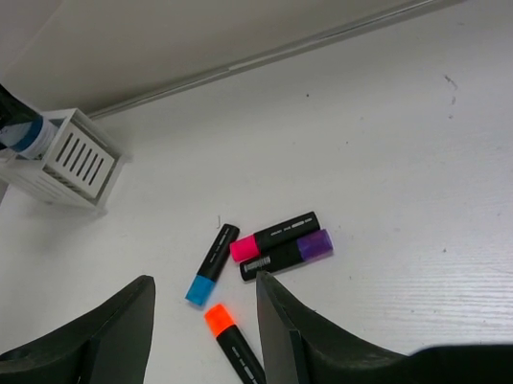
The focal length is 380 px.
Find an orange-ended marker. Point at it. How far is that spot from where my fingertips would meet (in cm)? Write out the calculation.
Where the fingertips would meet: at (205, 281), depth: about 14.9 cm
Orange-ended marker: at (228, 335), depth: about 39.9 cm
Forward = object depth - fingertip depth = 39.9 - 14.9 = 25.0 cm
Right of the fingertips: about 1.6 cm
Down from the fingertips: about 8.9 cm
Distance = sqrt(forward^2 + right^2 + down^2) = sqrt(25.0^2 + 1.6^2 + 8.9^2) = 26.6 cm
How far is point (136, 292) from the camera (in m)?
0.119
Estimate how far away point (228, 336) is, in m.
0.398
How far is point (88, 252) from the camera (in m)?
0.594
